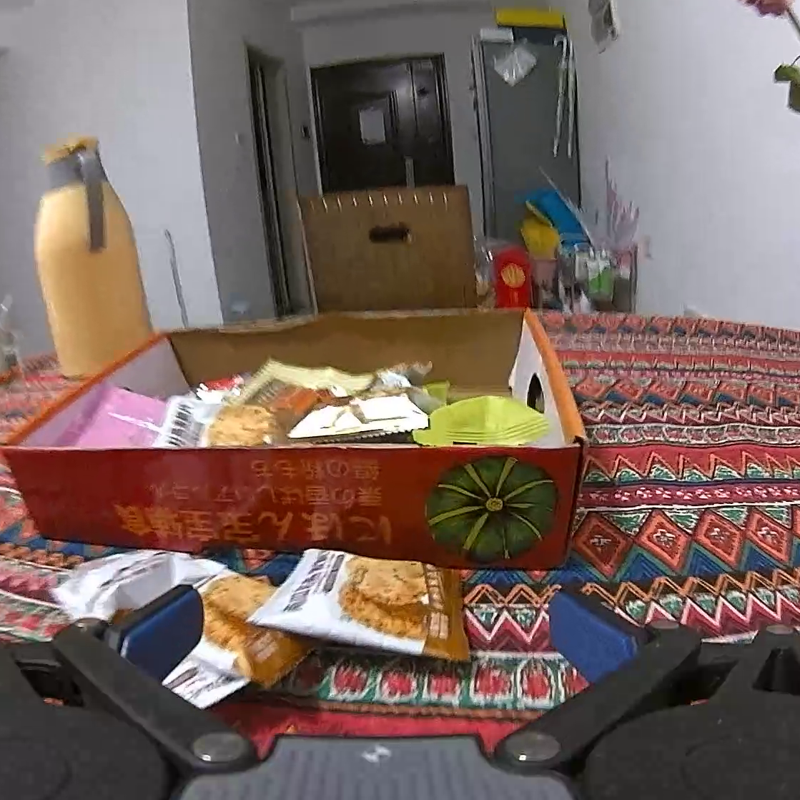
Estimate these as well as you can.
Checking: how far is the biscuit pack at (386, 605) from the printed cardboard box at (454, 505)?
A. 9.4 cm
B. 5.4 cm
B
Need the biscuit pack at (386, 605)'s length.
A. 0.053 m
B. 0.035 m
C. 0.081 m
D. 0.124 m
C
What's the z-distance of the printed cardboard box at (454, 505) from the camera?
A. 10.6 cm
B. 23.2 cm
B
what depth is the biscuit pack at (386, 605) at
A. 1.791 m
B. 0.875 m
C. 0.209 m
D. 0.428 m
C
